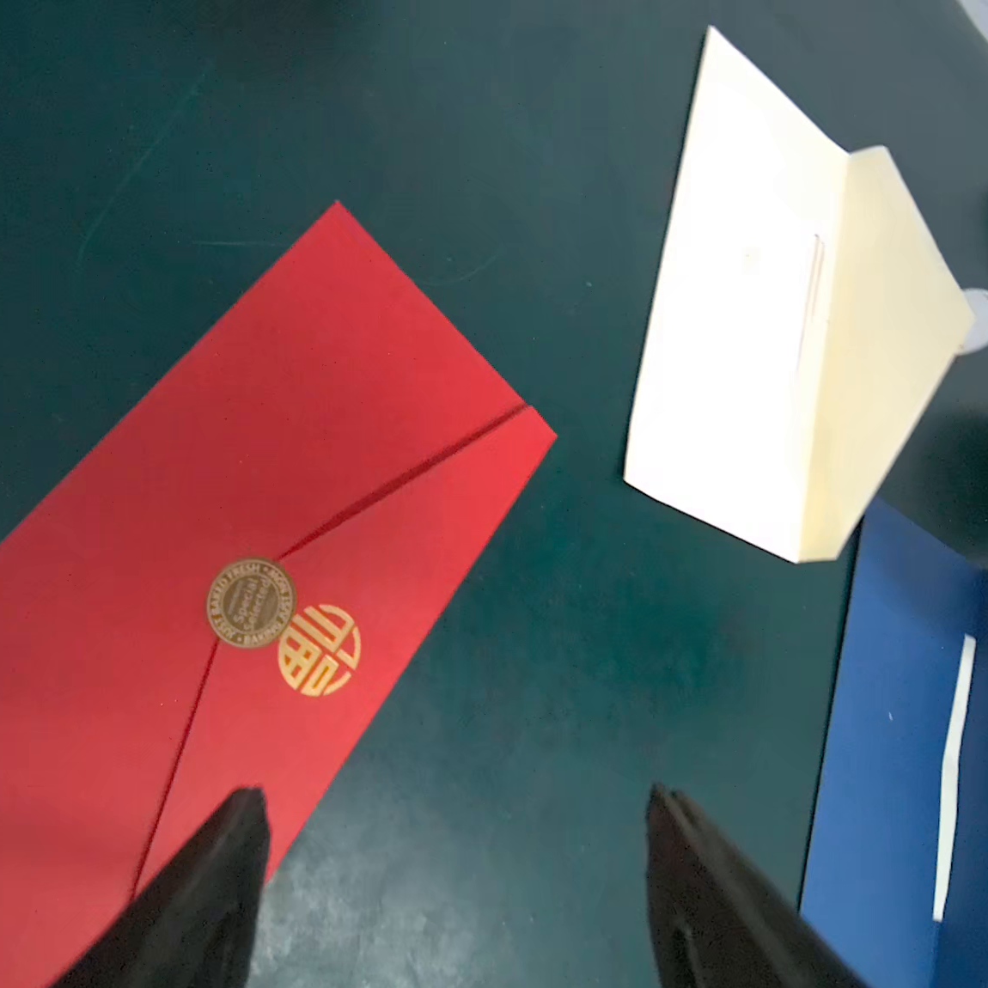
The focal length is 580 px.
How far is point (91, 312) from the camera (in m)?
0.16
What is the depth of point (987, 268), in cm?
37.8
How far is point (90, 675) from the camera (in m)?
0.15
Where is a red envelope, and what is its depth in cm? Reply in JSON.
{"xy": [44, 742], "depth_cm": 14.7}
